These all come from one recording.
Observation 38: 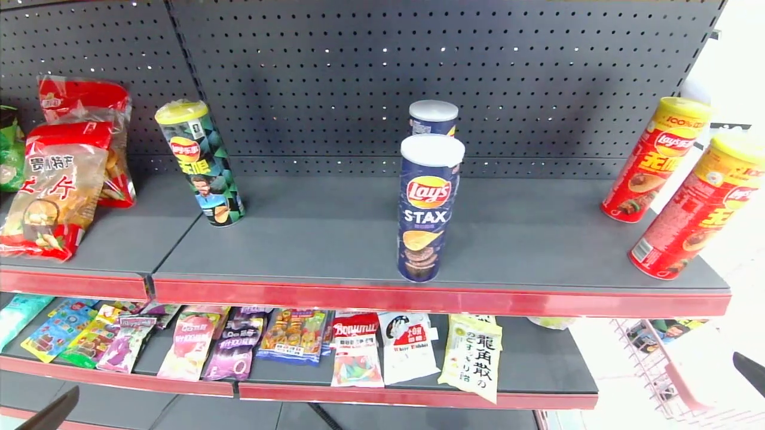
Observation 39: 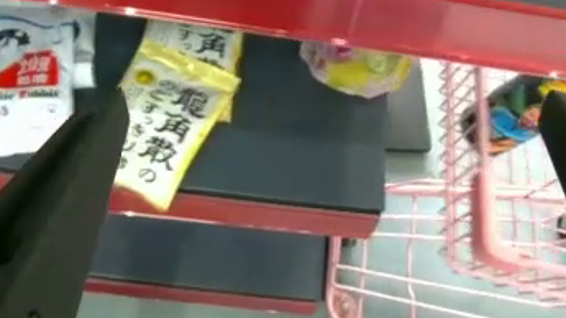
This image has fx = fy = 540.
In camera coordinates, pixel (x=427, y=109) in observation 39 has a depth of 130 centimeters.
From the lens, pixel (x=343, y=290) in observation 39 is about 103 centimeters away.
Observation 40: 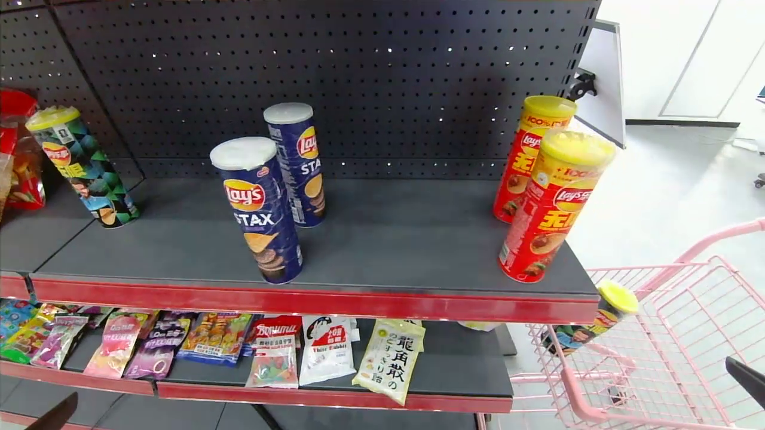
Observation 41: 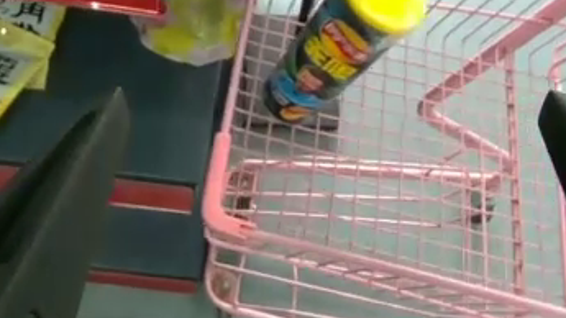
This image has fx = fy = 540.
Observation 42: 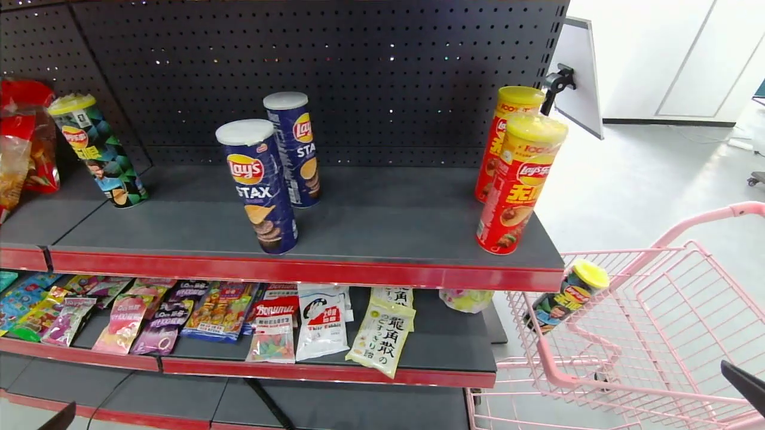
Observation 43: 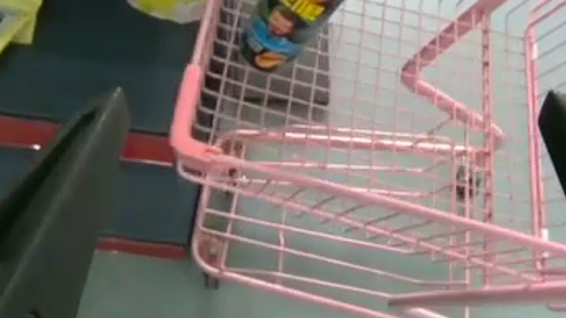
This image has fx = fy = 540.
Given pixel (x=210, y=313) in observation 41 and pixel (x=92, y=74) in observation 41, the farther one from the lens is pixel (x=210, y=313) in observation 41.
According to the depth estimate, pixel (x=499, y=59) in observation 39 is 30 centimeters from the camera.
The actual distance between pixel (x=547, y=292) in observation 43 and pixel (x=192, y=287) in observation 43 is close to 73 centimeters.
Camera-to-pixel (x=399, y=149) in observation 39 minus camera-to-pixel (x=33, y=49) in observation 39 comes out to 62 centimeters.
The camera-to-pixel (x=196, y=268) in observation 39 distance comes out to 99 centimeters.
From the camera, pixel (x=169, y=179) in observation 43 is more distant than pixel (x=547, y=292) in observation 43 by 51 centimeters.
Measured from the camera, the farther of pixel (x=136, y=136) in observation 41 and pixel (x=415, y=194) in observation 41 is pixel (x=415, y=194) in observation 41.
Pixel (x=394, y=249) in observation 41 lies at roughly 118 centimeters from the camera.
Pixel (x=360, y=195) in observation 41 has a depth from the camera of 116 centimeters.
